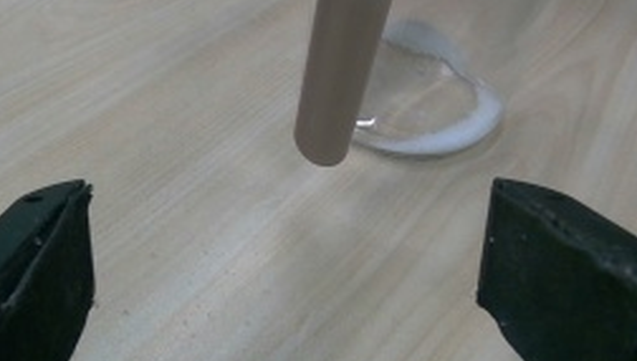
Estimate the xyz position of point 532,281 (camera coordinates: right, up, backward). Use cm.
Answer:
(3.3, -1.6, -9.1)

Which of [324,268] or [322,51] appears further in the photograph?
[324,268]

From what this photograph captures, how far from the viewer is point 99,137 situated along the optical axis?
19.5 cm

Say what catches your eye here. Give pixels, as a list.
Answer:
- clear glass jar (453,8)

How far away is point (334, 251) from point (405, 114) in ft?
0.18

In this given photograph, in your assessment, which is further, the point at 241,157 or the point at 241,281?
the point at 241,157

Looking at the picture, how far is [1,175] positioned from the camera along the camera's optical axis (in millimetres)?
178

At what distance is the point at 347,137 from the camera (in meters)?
0.16

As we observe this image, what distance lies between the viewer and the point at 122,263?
0.537ft

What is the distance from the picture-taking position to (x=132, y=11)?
9.73 inches

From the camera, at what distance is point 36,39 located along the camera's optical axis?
0.23m

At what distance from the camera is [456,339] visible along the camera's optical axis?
0.541ft

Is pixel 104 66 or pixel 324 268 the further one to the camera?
pixel 104 66

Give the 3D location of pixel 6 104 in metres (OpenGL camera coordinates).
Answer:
(-0.121, 0.030, -0.199)

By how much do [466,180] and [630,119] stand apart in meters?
0.08

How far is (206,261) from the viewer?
0.17 m

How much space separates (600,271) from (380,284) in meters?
0.10

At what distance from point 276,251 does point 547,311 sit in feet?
0.33
